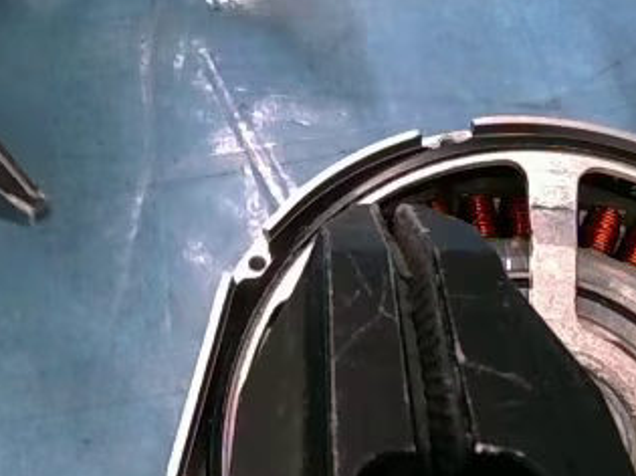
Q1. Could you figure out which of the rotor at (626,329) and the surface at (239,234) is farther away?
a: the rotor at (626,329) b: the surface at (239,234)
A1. b

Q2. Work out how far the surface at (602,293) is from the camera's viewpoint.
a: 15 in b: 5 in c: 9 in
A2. b

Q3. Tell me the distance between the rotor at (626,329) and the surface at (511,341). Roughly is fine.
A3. 2 in

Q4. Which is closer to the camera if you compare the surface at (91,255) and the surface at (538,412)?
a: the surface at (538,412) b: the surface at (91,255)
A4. a

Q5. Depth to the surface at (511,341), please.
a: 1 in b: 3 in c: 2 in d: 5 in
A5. b

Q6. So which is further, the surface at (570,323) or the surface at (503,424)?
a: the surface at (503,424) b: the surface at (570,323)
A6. b

